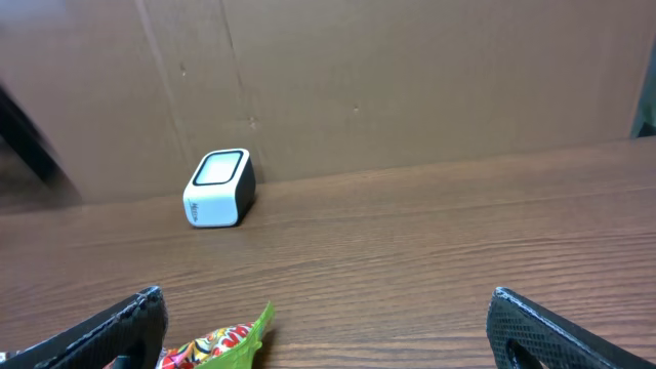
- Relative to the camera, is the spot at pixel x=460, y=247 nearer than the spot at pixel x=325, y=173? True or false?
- True.
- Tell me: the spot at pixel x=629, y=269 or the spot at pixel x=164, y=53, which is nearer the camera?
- The spot at pixel x=629, y=269.
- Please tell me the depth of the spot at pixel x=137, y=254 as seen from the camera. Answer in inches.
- About 19.3 inches.
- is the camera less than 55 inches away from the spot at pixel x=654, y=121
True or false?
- True.
